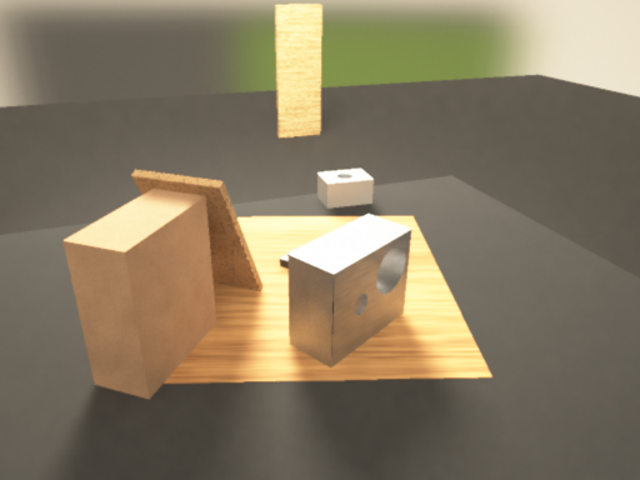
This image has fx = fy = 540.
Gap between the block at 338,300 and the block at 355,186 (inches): 8.8
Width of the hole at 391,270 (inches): 1.7
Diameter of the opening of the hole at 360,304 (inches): 0.7
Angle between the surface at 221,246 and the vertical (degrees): 27
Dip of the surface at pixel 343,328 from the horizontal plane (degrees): 90
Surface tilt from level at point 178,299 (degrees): 90
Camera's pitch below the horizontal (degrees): 26
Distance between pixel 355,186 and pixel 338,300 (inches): 13.5
